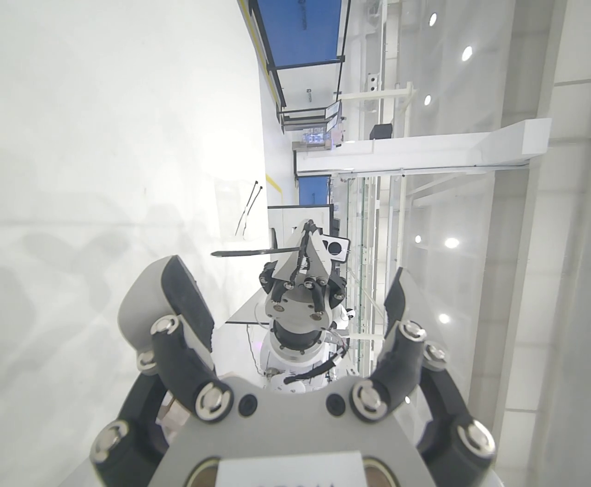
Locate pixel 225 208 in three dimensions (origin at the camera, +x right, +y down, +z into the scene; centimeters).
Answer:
(-10.8, -7.9, 33.3)

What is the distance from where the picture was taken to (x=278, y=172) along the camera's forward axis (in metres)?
3.123

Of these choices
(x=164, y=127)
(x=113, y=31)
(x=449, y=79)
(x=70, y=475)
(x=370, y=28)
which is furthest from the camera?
(x=370, y=28)

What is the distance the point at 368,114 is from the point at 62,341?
20.453 ft

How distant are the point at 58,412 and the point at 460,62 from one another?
5.702m

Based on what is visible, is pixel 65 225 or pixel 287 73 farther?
pixel 287 73

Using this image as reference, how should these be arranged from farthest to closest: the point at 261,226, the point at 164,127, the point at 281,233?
the point at 281,233, the point at 261,226, the point at 164,127

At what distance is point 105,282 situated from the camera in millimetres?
145

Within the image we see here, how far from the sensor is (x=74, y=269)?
0.126 metres

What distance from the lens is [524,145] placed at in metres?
2.671

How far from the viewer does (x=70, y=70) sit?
123 millimetres

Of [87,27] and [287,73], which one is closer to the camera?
[87,27]

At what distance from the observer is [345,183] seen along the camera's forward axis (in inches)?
195.39

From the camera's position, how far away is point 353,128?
4898mm

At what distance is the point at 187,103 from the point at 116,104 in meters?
0.108

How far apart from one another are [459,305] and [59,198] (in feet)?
15.690

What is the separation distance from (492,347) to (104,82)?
479.4 cm

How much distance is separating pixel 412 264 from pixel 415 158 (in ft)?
7.732

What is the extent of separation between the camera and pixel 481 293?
3314mm

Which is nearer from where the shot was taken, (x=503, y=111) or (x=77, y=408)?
(x=77, y=408)

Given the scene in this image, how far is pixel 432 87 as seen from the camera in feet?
13.438

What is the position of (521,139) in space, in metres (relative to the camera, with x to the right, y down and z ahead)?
(3.068, -1.592, 2.689)

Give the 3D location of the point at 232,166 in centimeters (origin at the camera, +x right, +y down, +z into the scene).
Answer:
(-10.6, -16.0, 36.2)
